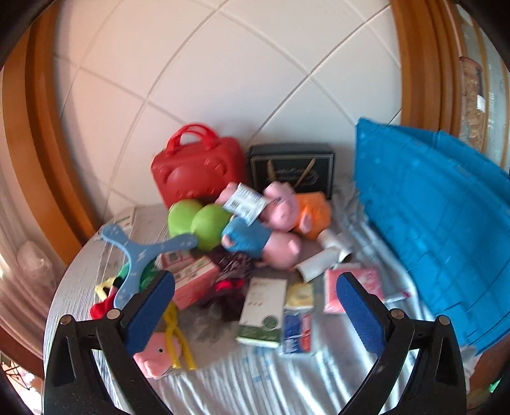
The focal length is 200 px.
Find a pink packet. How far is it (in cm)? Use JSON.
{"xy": [369, 281], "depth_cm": 32.3}
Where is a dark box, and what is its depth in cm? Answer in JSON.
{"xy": [292, 169], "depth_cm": 59.7}
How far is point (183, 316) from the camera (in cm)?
36.4
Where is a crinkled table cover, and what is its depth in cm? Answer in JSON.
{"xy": [255, 377], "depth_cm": 25.3}
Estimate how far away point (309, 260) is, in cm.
40.9
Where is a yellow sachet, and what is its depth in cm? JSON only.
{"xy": [300, 294], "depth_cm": 36.1}
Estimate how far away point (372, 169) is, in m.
0.41
